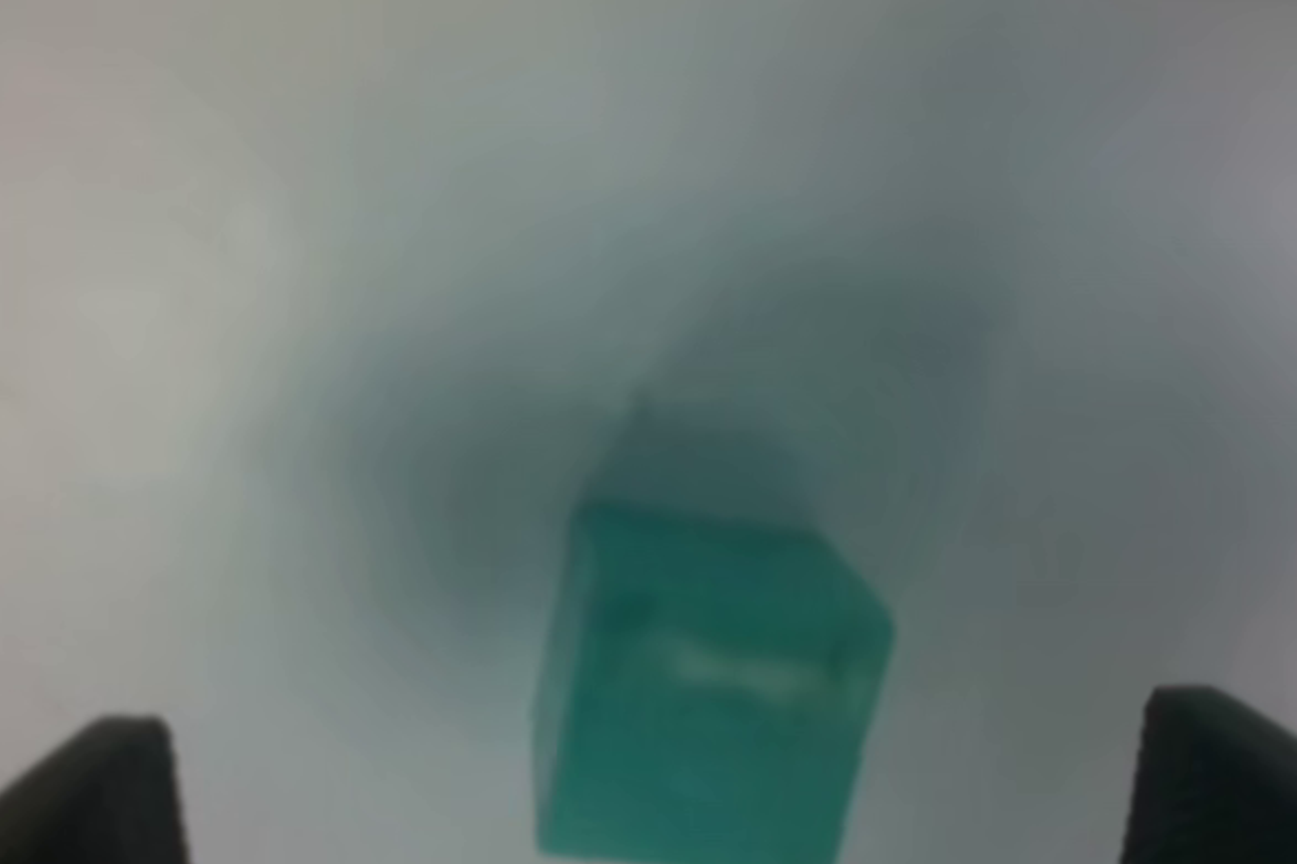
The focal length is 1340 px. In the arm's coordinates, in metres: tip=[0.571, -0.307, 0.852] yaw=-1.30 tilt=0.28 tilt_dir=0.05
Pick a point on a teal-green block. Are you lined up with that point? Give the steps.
Teal-green block: pixel (708, 686)
Going straight down, the gripper lands at: (566, 592)
Gap right in the image ≈ 0.017 m
Gap up in the image ≈ -0.007 m
Image right, in the arm's axes = (cos(yaw), sin(yaw)) = (cos(-1.30), sin(-1.30)) = (0.267, -0.964)
Image up, in the arm's axes = (-sin(yaw), cos(yaw)) = (0.964, 0.267)
Move = gap right * image right + gap up * image up = 0.017 * (0.267, -0.964) + (-0.007) * (0.964, 0.267) = (-0.002, -0.018) m
Target = tip + move = (0.571, -0.307) + (-0.002, -0.018) = (0.569, -0.325) m
Distance to move = sqrt((-0.002)^2 + (-0.018)^2) = 0.018 m
Lined up (within 0.02 m)? 0.018 < 0.02, so yes
